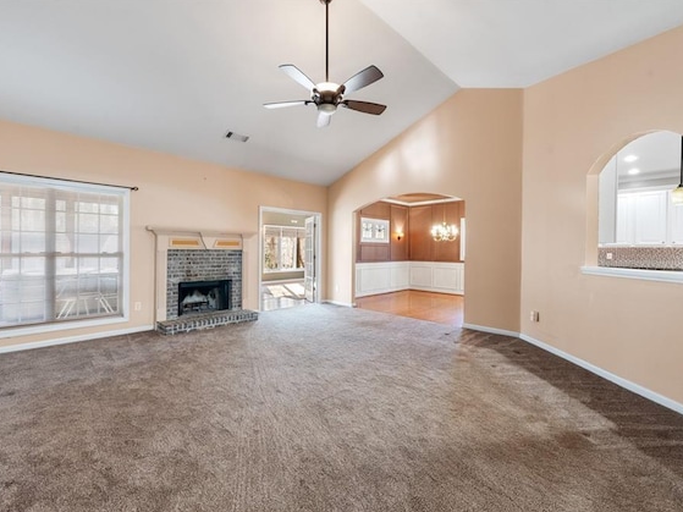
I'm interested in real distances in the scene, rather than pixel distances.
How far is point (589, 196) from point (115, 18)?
5164 millimetres

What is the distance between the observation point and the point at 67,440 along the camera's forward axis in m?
2.06

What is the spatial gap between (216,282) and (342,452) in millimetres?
4502

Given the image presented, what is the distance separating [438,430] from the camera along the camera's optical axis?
7.71 feet

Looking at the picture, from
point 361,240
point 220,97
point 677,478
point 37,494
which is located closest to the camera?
point 37,494

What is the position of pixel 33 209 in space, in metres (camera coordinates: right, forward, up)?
(-4.03, 3.97, 0.60)

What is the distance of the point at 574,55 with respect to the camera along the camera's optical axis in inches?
146

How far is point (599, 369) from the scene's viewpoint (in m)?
3.49

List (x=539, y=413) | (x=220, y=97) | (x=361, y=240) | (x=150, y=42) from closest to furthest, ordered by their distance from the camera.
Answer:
1. (x=539, y=413)
2. (x=150, y=42)
3. (x=220, y=97)
4. (x=361, y=240)

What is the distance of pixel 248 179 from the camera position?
625 cm

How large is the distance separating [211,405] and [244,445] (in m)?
0.69

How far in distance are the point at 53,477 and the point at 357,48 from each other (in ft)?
15.3

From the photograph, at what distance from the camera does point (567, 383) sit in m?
3.28

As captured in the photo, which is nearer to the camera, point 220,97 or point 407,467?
point 407,467

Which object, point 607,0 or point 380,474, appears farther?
point 607,0

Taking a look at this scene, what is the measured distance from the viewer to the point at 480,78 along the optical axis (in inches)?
183

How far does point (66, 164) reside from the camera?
163 inches

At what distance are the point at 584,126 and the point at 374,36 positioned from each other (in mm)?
2577

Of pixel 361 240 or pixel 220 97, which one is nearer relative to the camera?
pixel 220 97

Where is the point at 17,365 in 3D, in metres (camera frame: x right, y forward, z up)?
(-3.56, 3.32, -1.21)

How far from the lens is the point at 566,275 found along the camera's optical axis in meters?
4.02

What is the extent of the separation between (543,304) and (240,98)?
487 cm

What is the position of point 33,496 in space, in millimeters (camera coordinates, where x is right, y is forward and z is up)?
(-1614, 1584, -1260)
